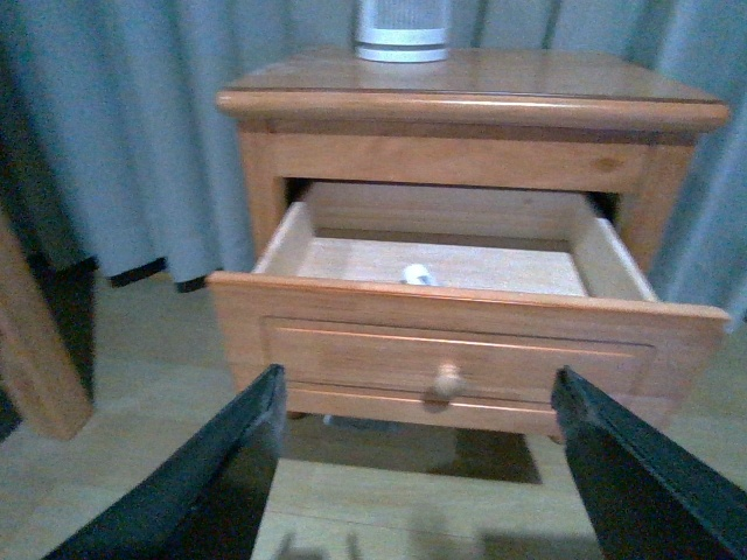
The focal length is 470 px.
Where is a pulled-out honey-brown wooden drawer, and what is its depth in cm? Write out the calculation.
Pixel: (460, 368)
Edges: (214, 296), (723, 321)
Size in pixels = √((723 - 214)² + (321 - 296)²) = 510 px
Actual size ≈ 37.7 cm
Distance = focal length × actual size / size in pixels = 470 × 37.7 / 510 = 34.7 cm
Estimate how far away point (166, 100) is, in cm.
79.9
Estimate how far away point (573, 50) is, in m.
0.748
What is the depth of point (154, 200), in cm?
93.0
